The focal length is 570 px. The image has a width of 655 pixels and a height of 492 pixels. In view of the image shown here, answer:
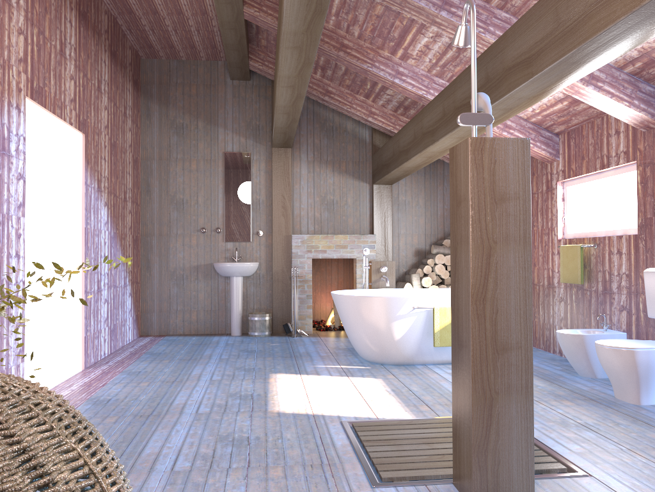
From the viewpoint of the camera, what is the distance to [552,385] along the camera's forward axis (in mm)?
4364

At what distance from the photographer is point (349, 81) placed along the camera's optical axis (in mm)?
6746

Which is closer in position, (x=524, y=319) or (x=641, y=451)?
(x=524, y=319)

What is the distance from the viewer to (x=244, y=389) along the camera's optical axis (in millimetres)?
4324

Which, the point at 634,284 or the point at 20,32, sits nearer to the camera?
the point at 20,32

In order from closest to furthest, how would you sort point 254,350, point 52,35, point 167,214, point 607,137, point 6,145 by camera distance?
point 6,145 < point 52,35 < point 607,137 < point 254,350 < point 167,214

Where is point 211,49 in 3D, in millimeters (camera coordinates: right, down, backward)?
(-1467, -2478, -7170)

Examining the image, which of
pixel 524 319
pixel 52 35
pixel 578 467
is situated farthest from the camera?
pixel 52 35

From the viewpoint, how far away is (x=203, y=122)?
754 cm

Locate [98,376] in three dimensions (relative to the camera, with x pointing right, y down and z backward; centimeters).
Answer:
(-196, 111, -486)

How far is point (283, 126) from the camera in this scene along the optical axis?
6.33 m

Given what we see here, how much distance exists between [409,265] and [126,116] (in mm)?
4098

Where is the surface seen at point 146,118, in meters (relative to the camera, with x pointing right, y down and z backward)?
(-2.38, -1.67, -7.46)

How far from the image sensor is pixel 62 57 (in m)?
4.67

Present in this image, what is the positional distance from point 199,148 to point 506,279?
19.6 ft

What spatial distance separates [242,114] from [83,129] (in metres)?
2.74

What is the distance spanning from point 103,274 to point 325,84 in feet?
11.3

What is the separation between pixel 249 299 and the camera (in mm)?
7564

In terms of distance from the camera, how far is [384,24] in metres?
5.01

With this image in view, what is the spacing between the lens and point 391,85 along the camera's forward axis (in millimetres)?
5684

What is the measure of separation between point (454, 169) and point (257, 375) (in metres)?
3.01

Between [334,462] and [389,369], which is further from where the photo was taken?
[389,369]

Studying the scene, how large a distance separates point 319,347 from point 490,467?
13.5 ft
